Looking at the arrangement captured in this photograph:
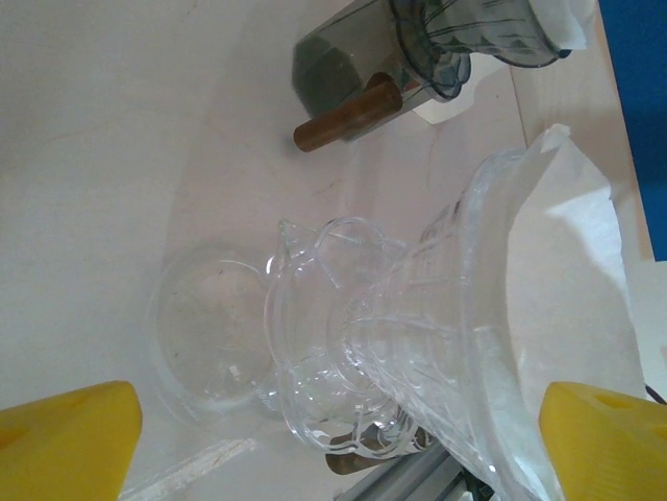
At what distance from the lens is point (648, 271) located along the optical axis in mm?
613

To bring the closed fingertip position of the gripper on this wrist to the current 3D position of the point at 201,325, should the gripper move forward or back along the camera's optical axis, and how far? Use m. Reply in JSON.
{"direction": "forward", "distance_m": 0.145}

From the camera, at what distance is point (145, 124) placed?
23.4 cm

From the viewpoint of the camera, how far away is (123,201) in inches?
8.63

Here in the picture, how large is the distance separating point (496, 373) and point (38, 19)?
0.260 meters

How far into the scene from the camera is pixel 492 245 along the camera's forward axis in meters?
0.092

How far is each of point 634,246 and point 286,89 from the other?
597mm

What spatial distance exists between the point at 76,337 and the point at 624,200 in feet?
2.359

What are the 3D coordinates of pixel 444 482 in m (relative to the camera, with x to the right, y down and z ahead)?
(0.102, 0.214, 0.374)

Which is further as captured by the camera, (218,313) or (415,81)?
(415,81)

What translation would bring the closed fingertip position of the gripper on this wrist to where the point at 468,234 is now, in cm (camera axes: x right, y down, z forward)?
(3.0, -3.9, 0.3)

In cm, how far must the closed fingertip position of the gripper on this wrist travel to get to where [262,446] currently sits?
18.7

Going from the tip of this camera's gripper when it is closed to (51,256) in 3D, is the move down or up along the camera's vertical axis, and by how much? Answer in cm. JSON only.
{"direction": "up", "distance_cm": 3.2}

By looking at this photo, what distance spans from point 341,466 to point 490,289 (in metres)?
0.194

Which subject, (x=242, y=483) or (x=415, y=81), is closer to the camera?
(x=242, y=483)

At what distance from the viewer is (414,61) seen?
0.259 metres

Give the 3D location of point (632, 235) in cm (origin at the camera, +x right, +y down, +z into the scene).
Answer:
(45.6, -2.2, 62.0)

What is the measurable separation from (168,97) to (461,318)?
8.97 inches

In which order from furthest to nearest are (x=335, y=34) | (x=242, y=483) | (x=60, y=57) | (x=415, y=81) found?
1. (x=335, y=34)
2. (x=415, y=81)
3. (x=242, y=483)
4. (x=60, y=57)

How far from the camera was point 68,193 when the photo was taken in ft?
0.661

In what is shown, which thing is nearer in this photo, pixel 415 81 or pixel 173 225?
pixel 173 225

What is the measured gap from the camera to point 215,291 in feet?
0.812

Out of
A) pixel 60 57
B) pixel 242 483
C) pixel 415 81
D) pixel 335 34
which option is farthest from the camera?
pixel 335 34

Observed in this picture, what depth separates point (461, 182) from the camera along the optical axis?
1.585ft

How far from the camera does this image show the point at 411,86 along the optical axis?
0.271 m

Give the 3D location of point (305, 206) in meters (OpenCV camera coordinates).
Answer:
(-0.021, -0.033, 0.309)

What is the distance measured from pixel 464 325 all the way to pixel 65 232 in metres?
0.194
